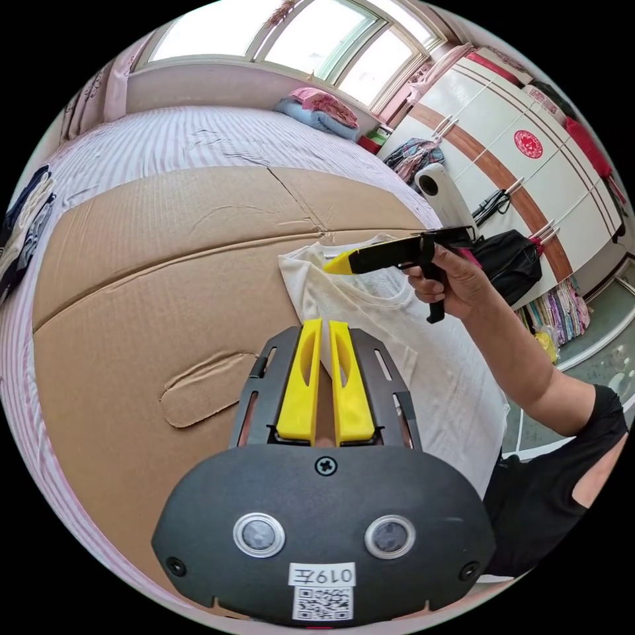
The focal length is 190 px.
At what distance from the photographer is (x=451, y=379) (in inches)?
13.91

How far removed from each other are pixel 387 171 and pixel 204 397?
6.345 feet

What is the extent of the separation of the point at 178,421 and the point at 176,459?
0.137 ft

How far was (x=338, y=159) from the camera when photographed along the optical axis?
83.4cm

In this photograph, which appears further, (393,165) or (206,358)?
(393,165)

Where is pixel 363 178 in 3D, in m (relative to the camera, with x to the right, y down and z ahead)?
(0.239, -0.784, 0.829)

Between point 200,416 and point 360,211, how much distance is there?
61.8 cm

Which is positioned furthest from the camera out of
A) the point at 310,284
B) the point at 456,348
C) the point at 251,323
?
the point at 456,348

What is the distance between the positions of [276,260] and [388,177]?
4.916 ft

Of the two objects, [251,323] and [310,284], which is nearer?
[251,323]

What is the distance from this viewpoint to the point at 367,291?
34.3 centimetres

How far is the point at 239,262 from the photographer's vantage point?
10.04 inches

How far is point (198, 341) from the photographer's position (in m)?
0.19

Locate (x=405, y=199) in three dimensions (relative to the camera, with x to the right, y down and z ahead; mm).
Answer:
(583, -829, 1028)

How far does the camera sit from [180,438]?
0.14 meters

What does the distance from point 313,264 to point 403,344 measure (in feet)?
0.69

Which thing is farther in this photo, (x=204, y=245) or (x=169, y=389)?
(x=204, y=245)

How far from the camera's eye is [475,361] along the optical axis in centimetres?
45.3

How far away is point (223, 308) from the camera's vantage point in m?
0.22

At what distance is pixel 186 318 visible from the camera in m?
0.19

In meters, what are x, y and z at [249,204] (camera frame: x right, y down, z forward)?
(-0.141, -0.237, 0.317)

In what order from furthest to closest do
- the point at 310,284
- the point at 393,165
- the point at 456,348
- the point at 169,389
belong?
the point at 393,165, the point at 456,348, the point at 310,284, the point at 169,389

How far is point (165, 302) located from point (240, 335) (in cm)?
10.8
